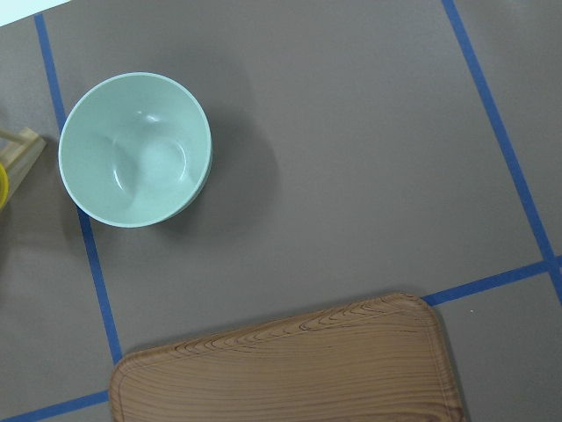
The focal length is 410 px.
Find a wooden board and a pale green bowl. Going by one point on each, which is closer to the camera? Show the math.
Wooden board: pixel (282, 369), depth: about 35.3 cm
Pale green bowl: pixel (135, 150), depth: about 39.3 cm
Depths: 35.3 < 39.3
Answer: wooden board
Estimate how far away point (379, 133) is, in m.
0.39
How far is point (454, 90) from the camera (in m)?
0.38
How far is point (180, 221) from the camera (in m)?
0.39
